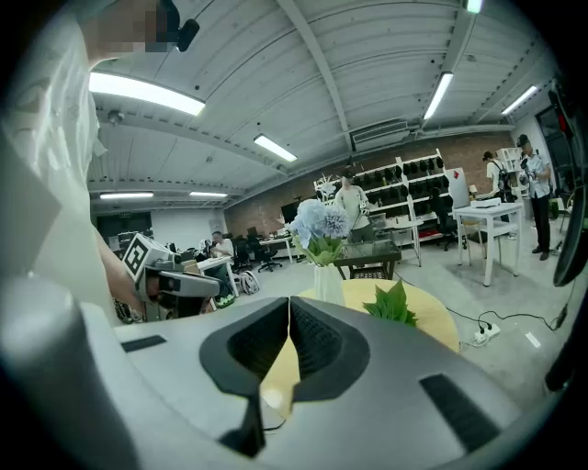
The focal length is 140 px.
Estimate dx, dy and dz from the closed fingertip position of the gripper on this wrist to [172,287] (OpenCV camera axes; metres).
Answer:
(-0.186, 0.041, 0.066)

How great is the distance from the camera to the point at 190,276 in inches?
7.39

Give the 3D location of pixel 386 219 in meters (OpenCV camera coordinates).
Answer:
(2.007, -0.213, 2.624)

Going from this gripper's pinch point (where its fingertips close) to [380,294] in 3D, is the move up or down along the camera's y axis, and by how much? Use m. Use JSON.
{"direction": "down", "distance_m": 0.121}

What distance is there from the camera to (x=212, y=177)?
3473 millimetres

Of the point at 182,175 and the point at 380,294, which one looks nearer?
the point at 380,294

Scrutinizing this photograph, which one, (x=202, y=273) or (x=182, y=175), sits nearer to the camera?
(x=202, y=273)

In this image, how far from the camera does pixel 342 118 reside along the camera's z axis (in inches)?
79.29

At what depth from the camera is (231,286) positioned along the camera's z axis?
7.580 feet

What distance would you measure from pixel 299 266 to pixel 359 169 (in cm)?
284.2

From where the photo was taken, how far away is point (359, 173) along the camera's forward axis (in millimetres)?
2802

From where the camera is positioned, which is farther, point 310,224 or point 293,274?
point 293,274

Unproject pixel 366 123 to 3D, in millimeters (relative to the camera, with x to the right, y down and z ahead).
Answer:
(1611, -2317, 2369)

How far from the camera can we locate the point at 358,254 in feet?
3.889

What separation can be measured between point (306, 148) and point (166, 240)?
521.0cm

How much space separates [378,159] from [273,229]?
3806 mm

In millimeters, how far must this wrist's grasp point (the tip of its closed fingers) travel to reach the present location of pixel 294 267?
3526

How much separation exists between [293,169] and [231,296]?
3797mm

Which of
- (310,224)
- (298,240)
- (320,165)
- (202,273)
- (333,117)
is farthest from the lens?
(320,165)

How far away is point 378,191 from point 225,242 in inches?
136.62

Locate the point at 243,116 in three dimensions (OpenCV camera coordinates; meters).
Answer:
(-0.760, -1.770, 1.736)

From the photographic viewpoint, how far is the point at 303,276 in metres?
2.780

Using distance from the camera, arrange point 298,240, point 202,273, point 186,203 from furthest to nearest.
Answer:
point 186,203 → point 202,273 → point 298,240

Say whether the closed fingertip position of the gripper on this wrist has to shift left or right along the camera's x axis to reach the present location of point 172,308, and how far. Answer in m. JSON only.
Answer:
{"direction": "left", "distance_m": 0.213}

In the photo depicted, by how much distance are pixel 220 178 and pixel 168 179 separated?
4.623 feet

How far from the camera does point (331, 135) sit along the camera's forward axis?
9.050 ft

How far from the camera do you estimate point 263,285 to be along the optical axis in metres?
2.705
